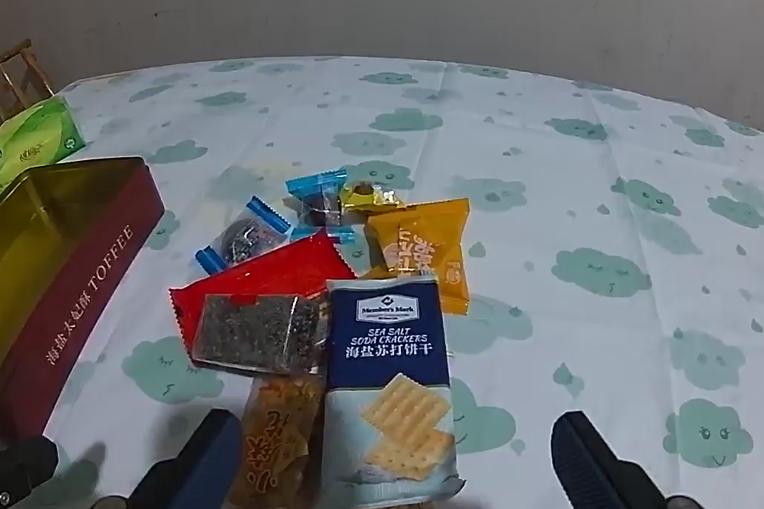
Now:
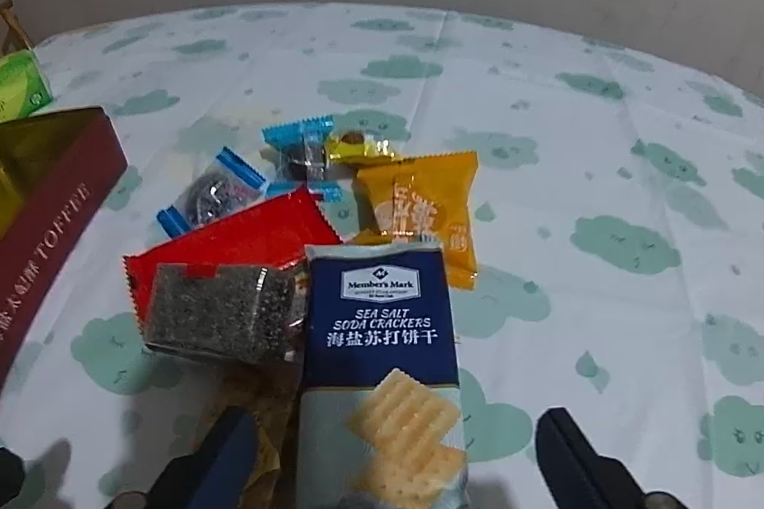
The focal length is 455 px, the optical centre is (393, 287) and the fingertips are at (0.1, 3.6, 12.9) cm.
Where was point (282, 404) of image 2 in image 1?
[310, 404]
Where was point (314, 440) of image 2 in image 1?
[335, 430]
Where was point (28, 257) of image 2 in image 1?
[82, 288]
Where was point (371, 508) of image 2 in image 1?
[380, 477]
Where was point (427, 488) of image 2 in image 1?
[424, 462]
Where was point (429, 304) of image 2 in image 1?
[427, 324]
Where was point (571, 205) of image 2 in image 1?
[554, 240]
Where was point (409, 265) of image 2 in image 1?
[410, 293]
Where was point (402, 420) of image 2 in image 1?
[404, 411]
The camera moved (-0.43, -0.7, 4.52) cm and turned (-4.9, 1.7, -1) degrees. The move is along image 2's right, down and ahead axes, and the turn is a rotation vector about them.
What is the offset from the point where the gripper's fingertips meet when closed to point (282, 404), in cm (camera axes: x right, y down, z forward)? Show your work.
Same point in image 1: (310, 404)
Lens distortion: small
With the camera's turn undone = (310, 404) rotated by (4.9, -1.7, 1) degrees = (296, 362)
Disparity in y = 362 - 404 = -42 px
Pixels from centre = 362 - 287 = 75 px
Depth = (focal length * move down - pixels from centre * move ahead) / disparity = (455 * (-0.7) - 75 * 4.52) / (-42) = (-318.5 - 339) / (-42) = -657.5 / (-42) = 15.7 cm
Right of the camera ~ -4.0 cm
Down from the camera ~ 4.2 cm
From the fingertips = (right, down, depth) - fingertips = (-4.0, 4.2, 15.7) - (0.1, 3.6, 12.9) = (-4.1, 0.6, 2.8) cm
Between the fingers? no
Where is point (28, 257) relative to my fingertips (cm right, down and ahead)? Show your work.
Same point in image 1: (82, 288)
Lens distortion: too large to triangulate
Depth by eye ~ 19.6 cm
Right of the camera ~ -20.7 cm
Down from the camera ~ -1.7 cm
From the fingertips = (right, down, depth) - fingertips = (-20.7, -1.7, 19.6) - (0.1, 3.6, 12.9) = (-20.8, -5.3, 6.7) cm
Between the fingers? no
